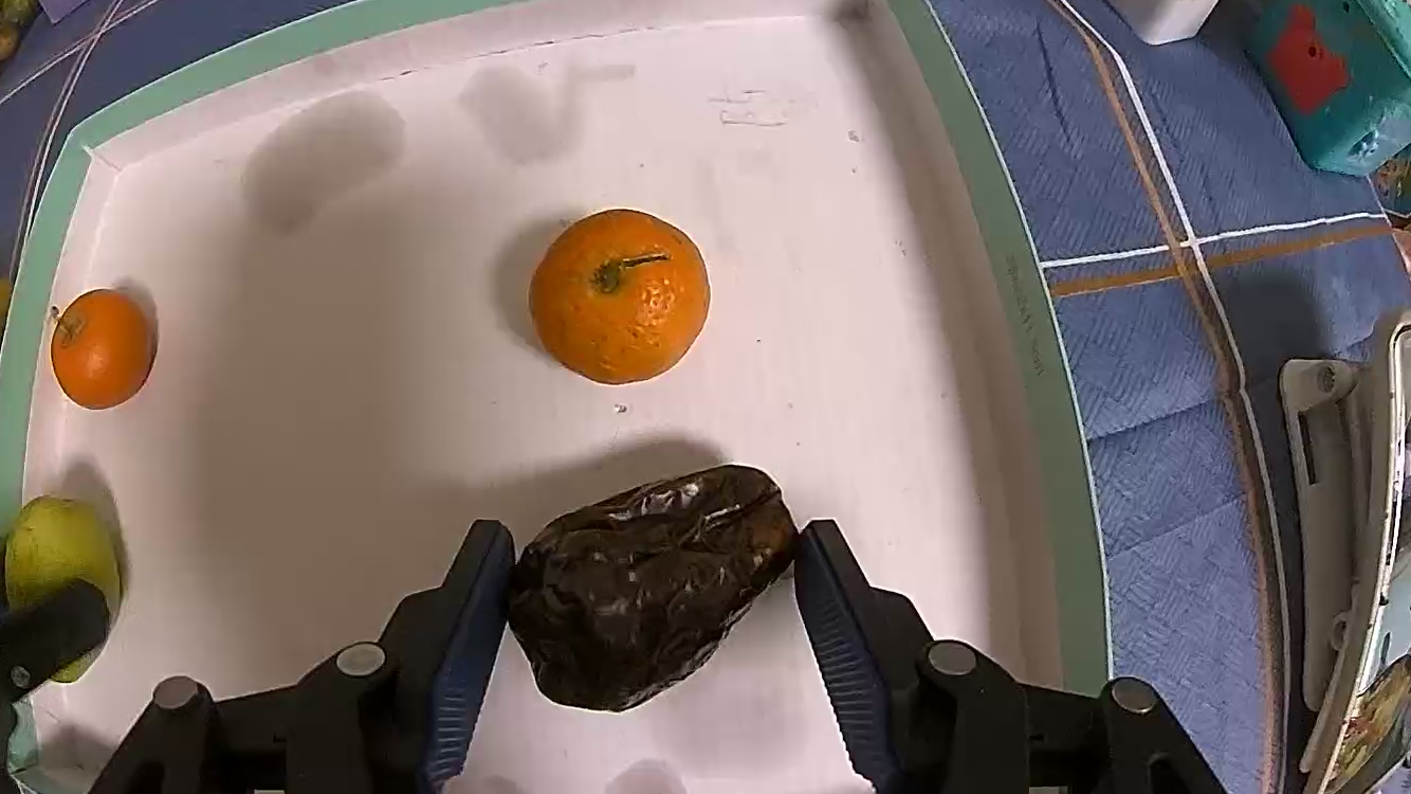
The orange at pixel column 620, row 293 is roughly 34 millimeters across.
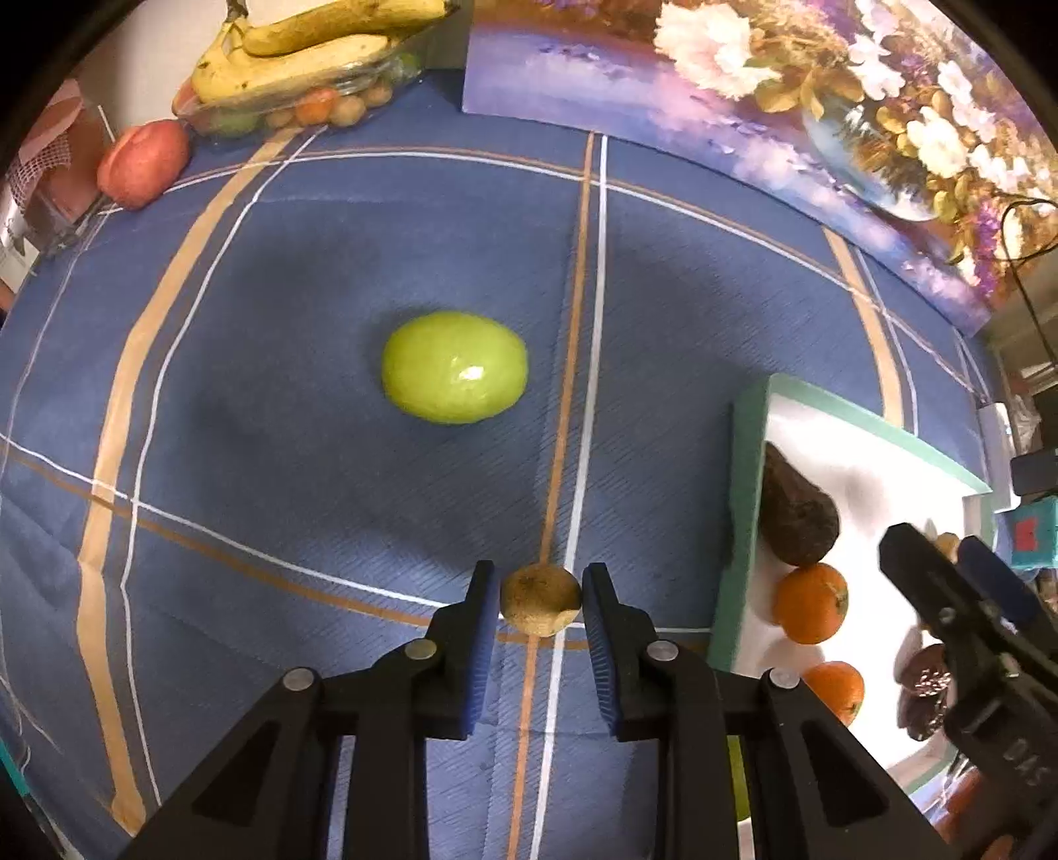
The green apple at pixel column 449, row 365 is roughly 48 millimeters across.
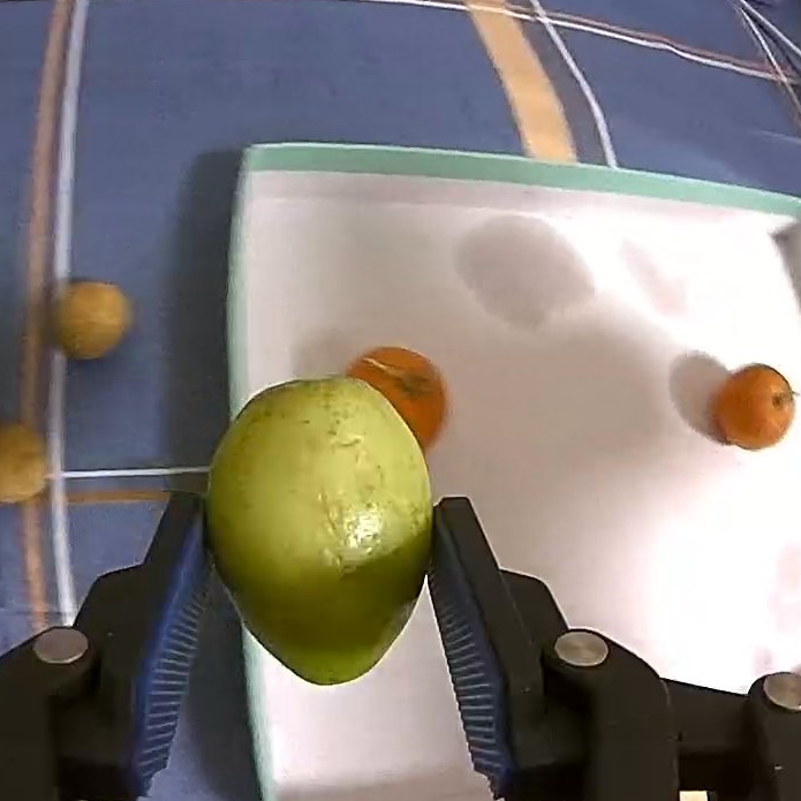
The green fruit at pixel column 322, row 505 is roughly 34 millimeters across.
